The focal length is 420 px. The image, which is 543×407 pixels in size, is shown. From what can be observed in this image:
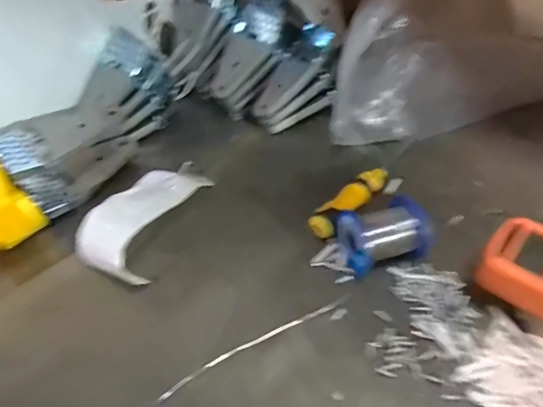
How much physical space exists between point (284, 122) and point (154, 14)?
0.697 ft

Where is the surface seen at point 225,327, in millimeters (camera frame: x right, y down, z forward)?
(-43, 118, 404)

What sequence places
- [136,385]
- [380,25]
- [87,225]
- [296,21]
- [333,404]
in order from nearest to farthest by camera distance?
[333,404]
[136,385]
[87,225]
[380,25]
[296,21]

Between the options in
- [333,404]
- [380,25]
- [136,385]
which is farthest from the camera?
[380,25]

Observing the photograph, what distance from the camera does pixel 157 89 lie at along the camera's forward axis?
56.4 centimetres

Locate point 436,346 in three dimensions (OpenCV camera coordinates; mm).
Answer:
(138, 120, 356)

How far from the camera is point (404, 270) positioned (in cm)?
40.9

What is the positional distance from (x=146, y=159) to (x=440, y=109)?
393mm

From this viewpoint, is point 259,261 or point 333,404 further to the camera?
point 259,261

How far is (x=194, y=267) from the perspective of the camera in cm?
43.4

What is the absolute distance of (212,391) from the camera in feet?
1.12

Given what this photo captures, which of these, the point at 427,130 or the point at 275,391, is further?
the point at 427,130

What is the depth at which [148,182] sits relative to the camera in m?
0.46

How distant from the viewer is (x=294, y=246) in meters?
0.44

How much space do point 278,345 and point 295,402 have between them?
0.158ft

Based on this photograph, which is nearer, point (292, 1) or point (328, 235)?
point (328, 235)

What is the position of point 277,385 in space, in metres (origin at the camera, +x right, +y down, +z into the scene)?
(0.005, 0.149, 0.347)

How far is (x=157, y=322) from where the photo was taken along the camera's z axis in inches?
15.14

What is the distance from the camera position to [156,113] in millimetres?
575

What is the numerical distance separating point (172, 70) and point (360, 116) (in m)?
0.26

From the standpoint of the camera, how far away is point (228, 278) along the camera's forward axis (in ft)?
1.35

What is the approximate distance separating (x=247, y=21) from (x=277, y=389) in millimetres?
481

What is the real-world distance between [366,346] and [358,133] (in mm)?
270
